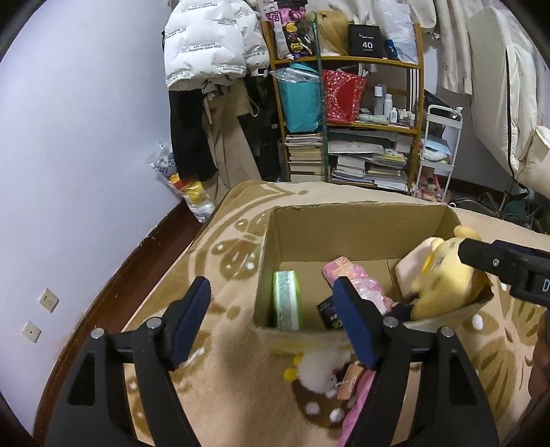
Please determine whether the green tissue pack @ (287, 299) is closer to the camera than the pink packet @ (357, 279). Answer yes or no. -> Yes.
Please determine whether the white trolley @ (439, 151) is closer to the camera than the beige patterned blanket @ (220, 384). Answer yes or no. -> No.
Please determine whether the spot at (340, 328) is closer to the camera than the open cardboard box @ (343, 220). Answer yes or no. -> Yes.
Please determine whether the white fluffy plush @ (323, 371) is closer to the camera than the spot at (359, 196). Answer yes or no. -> Yes.
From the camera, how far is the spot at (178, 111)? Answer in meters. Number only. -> 0.776
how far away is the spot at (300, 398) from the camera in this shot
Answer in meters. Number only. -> 0.179
